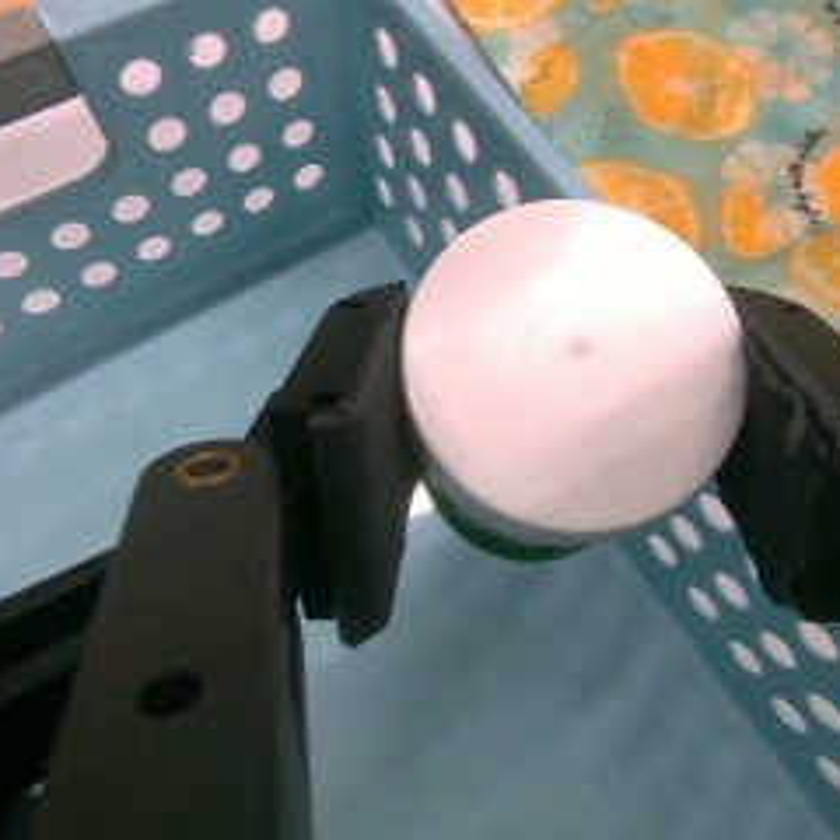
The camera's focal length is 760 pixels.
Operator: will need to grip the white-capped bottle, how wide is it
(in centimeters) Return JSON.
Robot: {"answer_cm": 3.8}
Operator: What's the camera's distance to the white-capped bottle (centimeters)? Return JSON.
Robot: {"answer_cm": 8.0}
